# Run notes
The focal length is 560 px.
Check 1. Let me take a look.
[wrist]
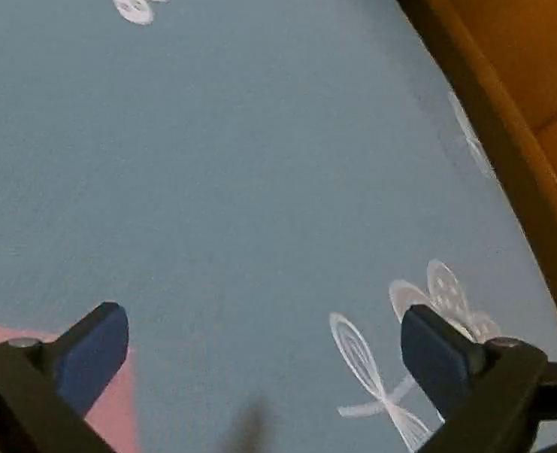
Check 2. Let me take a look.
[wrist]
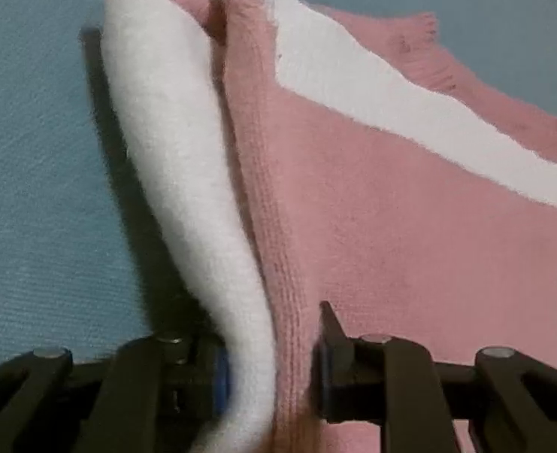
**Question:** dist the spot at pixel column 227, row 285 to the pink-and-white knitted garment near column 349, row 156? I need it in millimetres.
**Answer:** 75

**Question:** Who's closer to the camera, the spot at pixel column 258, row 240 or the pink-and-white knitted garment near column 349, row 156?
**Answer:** spot at pixel column 258, row 240

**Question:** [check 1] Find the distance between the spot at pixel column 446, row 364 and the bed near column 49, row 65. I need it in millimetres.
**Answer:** 159

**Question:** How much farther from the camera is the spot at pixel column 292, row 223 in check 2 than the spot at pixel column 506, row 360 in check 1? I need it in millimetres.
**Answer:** 42

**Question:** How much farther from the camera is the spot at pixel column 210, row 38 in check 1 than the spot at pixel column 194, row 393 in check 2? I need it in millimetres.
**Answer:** 151

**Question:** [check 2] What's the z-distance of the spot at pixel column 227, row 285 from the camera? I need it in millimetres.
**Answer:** 127

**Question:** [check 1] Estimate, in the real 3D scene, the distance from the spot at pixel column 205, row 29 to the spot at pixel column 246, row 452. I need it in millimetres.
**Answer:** 187

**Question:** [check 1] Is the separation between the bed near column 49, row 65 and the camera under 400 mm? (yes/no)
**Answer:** yes

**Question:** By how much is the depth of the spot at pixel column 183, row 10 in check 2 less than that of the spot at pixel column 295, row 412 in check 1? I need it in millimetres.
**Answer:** 49

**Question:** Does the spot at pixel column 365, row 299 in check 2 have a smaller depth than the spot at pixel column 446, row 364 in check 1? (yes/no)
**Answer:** no

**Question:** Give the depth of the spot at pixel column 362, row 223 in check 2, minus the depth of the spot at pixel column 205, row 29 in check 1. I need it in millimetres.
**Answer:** -74

